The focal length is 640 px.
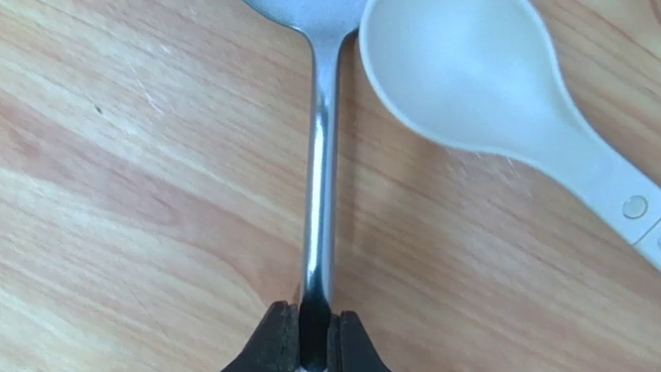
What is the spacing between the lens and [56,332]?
0.16 metres

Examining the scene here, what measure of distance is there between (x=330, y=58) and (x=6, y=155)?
0.08 metres

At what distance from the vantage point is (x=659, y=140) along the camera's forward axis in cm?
14.4

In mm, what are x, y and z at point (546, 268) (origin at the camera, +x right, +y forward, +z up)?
(51, 151, -20)

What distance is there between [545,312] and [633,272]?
22mm

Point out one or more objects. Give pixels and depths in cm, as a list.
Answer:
- white ceramic spoon [575, 165]: 13.9 cm
- silver spoon [320, 158]: 14.5 cm

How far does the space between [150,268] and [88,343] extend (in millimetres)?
28

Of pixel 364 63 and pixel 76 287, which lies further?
pixel 76 287

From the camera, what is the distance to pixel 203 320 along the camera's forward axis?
0.16 meters

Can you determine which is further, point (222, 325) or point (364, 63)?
point (222, 325)

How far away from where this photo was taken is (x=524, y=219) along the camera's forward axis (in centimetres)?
14.9

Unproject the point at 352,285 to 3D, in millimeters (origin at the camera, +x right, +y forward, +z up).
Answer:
(5, 155, -24)

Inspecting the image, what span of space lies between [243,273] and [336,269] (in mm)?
23

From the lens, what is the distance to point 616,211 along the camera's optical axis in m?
0.14

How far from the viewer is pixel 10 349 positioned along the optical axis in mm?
163

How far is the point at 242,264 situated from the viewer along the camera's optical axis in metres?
0.15

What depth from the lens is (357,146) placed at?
0.484ft
